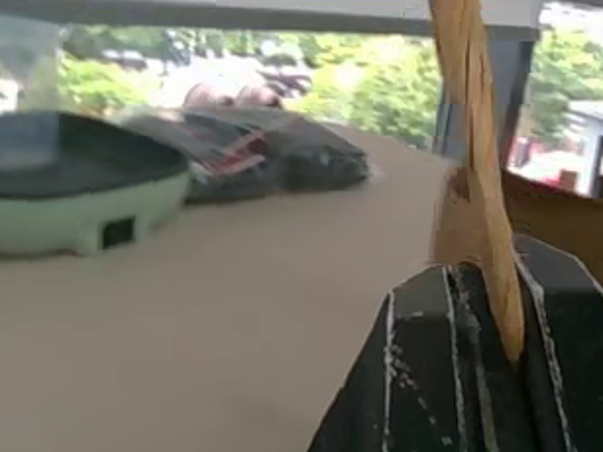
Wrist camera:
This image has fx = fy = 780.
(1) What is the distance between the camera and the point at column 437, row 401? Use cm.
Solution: It's roughly 6.2 centimeters from the lens.
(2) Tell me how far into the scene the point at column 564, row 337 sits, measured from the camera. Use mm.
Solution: About 65 millimeters from the camera.
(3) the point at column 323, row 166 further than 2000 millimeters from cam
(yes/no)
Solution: No.
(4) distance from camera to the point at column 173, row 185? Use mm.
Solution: It's 552 millimeters away.
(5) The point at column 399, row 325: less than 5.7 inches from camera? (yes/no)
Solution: Yes.
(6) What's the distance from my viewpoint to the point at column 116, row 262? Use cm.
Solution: The point at column 116, row 262 sits about 49.8 centimeters away.
